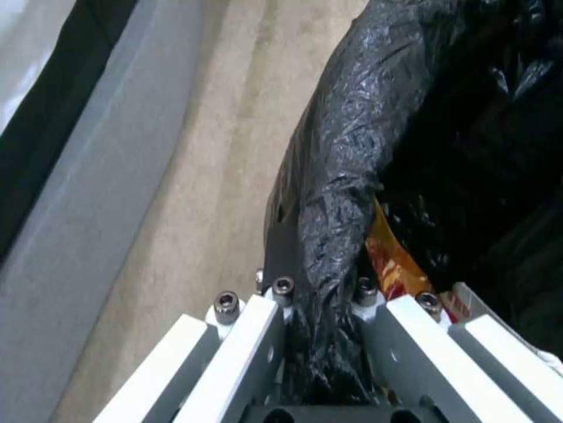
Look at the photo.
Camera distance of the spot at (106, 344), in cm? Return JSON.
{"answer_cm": 46.7}

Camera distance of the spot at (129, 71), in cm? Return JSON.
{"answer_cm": 46.9}

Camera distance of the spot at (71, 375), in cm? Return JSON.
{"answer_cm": 44.8}

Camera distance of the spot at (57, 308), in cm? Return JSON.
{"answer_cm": 39.5}

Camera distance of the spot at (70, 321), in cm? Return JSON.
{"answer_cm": 42.2}

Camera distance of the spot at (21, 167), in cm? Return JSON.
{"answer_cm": 32.0}

